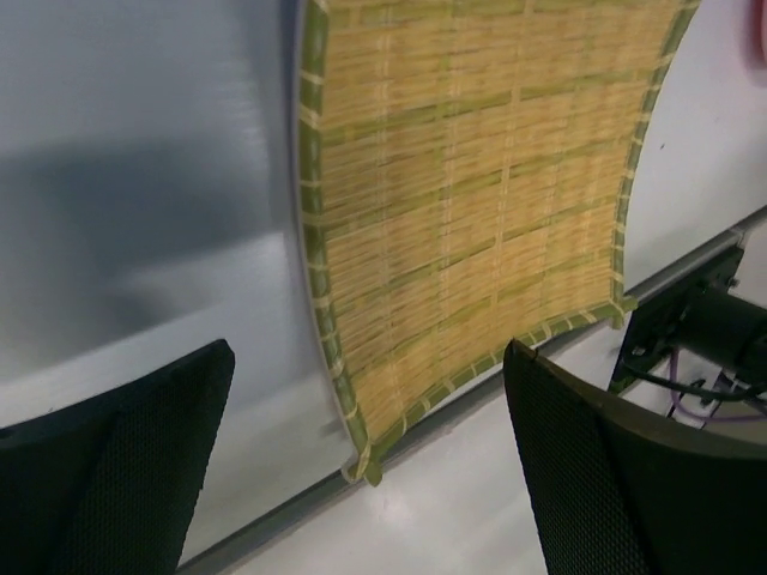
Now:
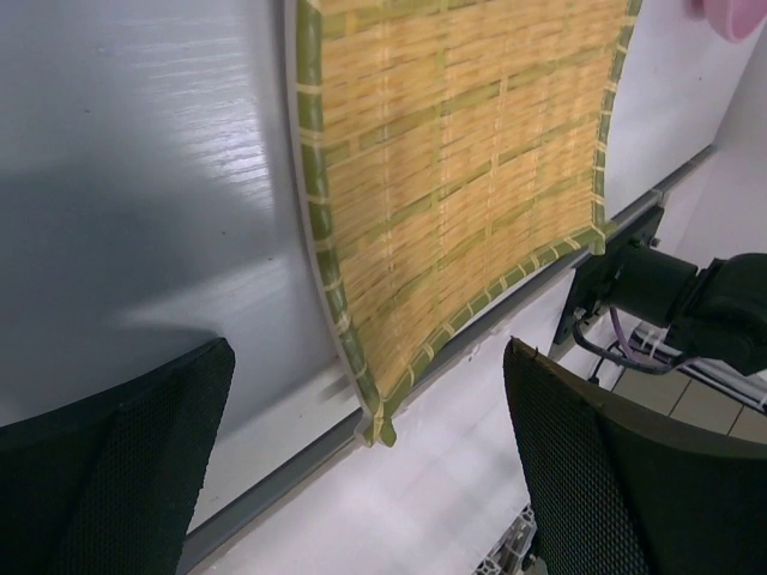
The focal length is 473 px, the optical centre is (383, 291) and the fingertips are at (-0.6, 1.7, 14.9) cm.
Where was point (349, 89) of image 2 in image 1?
[348, 179]
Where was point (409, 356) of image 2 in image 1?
[404, 406]
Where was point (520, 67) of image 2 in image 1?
[523, 159]
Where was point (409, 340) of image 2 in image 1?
[405, 392]
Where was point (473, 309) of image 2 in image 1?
[477, 370]
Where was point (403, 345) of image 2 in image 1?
[398, 395]
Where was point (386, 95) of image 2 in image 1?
[384, 184]
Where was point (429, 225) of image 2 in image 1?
[429, 291]
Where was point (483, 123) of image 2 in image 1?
[485, 206]
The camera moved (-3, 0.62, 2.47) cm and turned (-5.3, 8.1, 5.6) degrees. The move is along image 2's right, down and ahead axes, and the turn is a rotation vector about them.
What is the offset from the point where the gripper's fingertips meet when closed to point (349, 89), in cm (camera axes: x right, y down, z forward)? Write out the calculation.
Same point in image 1: (348, 179)
Lens distortion: small
Corrected for the turn = (348, 179) rotated by (5.3, -8.1, -5.6) degrees = (264, 136)
Parallax in x = 264 − 349 = -85 px
Pixels from centre = 264 − 383 = -119 px
Depth = (focal length × move right − pixels from centre × move ahead) / parallax = (473 × (-3) − (-119) × 2.47) / (-85) = (-1419 − (-293.93)) / (-85) = -1125.07 / (-85) = 13.2 cm
Right of the camera = (x − centre x) × depth / focal length = (349 − 383) × 13.2 / 473 = -0.9 cm
Down from the camera = (y − centre y) × depth / focal length = (89 − 291) × 13.2 / 473 = -5.6 cm
Offset = (right, down, depth) − fingertips = (-0.9, -5.6, 13.2) − (-0.6, 1.7, 14.9) = (-0.3, -7.3, -1.7) cm
Between the fingers? no
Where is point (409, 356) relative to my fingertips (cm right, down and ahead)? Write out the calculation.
Same point in image 1: (404, 406)
Lens distortion: small
Corrected for the turn = (404, 406) rotated by (5.3, -8.1, -5.6) degrees = (346, 361)
Parallax in x = 346 − 409 = -63 px
Pixels from centre = 346 − 383 = -37 px
Depth = (focal length × move right − pixels from centre × move ahead) / parallax = (473 × (-3) − (-37) × 2.47) / (-63) = (-1419 − (-91.39)) / (-63) = -1327.61 / (-63) = 21.1 cm
Right of the camera = (x − centre x) × depth / focal length = (409 − 383) × 21.1 / 473 = 1.2 cm
Down from the camera = (y − centre y) × depth / focal length = (356 − 291) × 21.1 / 473 = 2.9 cm
Offset = (right, down, depth) − fingertips = (1.2, 2.9, 21.1) − (-0.6, 1.7, 14.9) = (1.8, 1.2, 6.2) cm
Between the fingers? no
